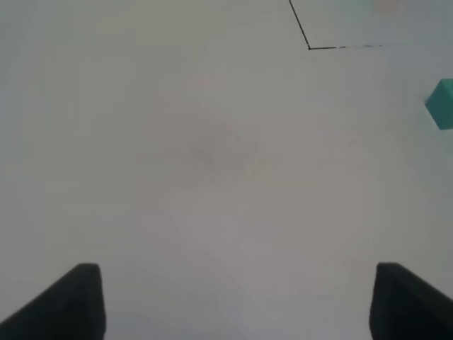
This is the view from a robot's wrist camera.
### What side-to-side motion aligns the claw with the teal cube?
22.4 cm right

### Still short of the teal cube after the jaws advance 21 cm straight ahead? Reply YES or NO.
YES

